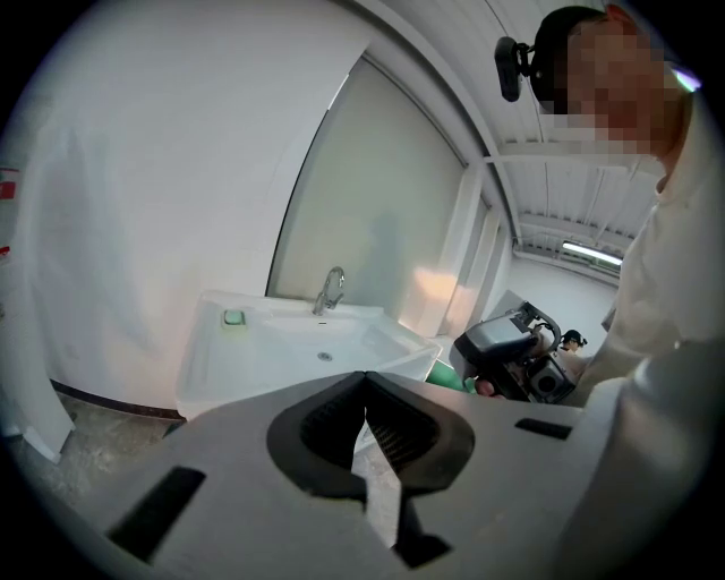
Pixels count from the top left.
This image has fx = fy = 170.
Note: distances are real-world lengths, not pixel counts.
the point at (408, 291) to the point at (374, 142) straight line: 119.7 cm
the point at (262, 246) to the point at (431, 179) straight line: 143.8 cm
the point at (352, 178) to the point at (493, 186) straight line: 207.3 cm
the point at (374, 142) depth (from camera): 90.4 cm
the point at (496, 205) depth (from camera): 206.2 cm
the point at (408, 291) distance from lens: 150.9 cm
